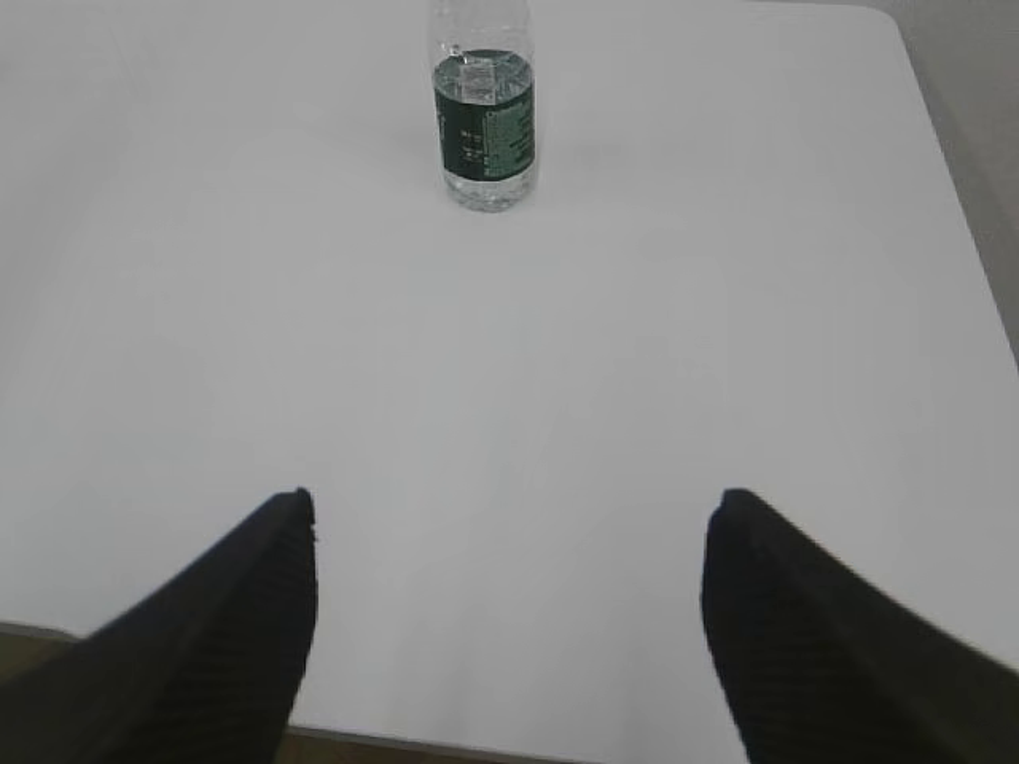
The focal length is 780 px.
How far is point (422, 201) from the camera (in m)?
0.507
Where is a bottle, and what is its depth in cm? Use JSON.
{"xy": [483, 118], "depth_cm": 45.4}
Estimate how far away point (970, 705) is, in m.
0.070
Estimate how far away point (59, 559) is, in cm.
35.8
